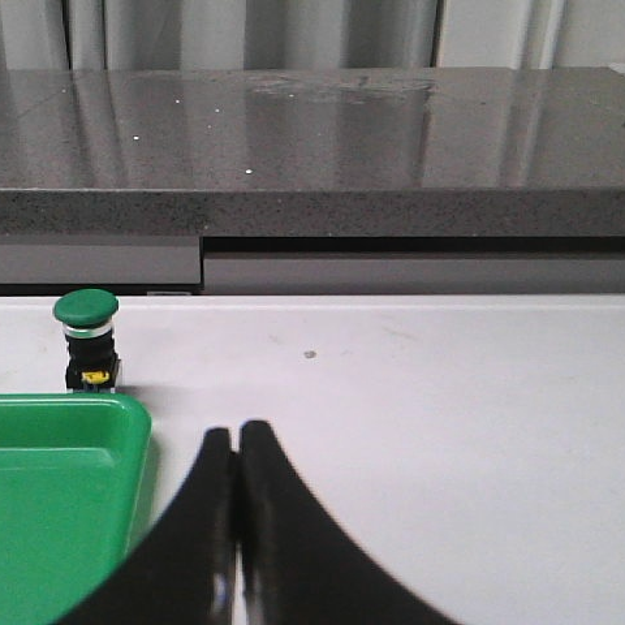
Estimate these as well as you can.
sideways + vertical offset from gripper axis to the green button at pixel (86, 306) Shift 9.1 centimeters to the left and 6.9 centimeters down.
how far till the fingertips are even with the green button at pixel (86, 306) That'd be 25.8 centimeters.
